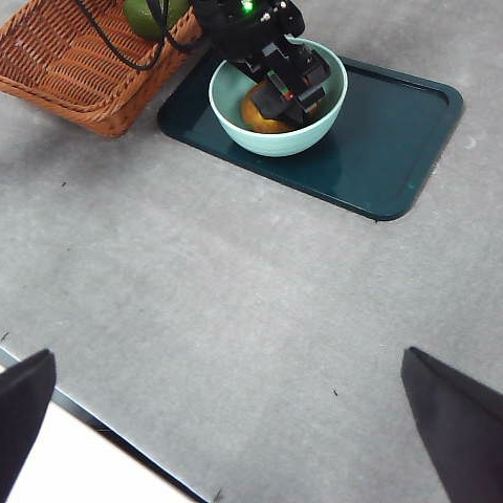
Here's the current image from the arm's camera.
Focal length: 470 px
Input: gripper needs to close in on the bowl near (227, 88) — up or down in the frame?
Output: up
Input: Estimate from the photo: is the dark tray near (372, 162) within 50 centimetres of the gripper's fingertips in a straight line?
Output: Yes.
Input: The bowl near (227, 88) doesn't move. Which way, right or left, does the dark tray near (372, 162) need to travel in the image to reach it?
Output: left
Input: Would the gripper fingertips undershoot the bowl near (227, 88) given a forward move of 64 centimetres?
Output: No.
